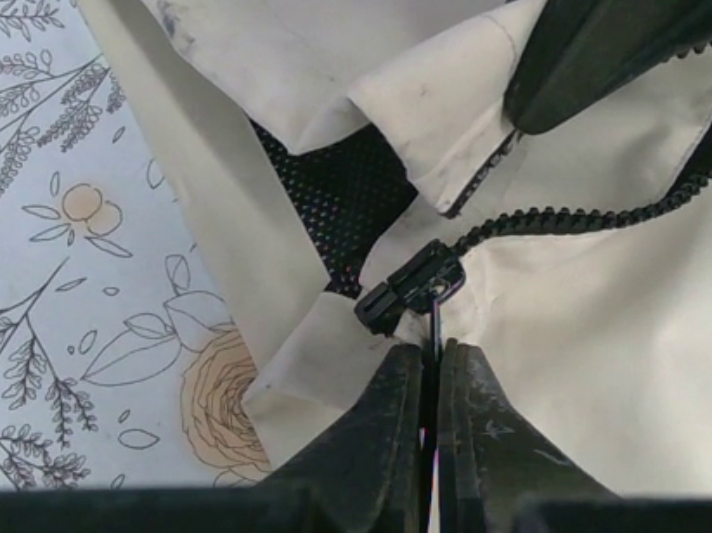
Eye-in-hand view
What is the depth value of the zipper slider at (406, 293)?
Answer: about 0.135 m
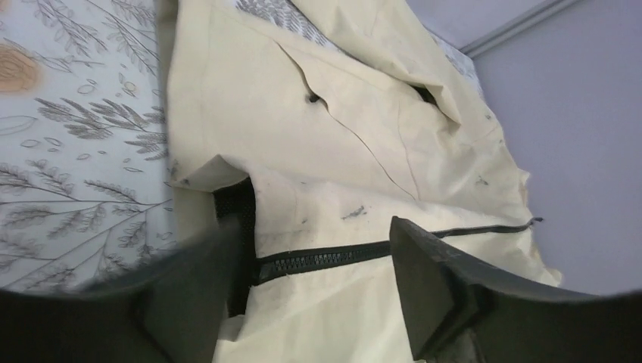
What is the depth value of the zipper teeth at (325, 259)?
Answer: about 0.181 m
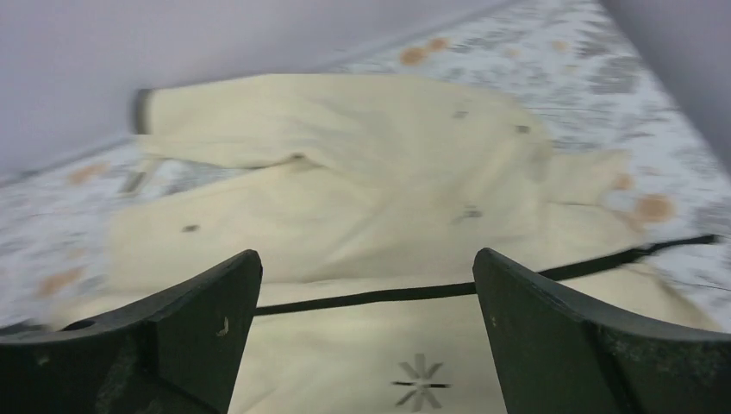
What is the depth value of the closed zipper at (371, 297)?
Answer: about 0.355 m
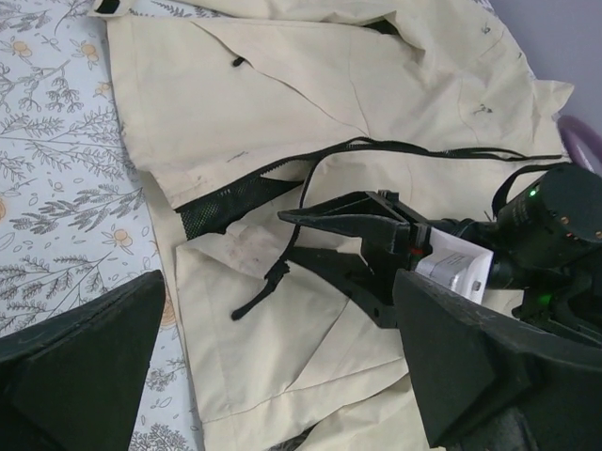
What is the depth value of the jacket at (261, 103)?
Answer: about 0.448 m
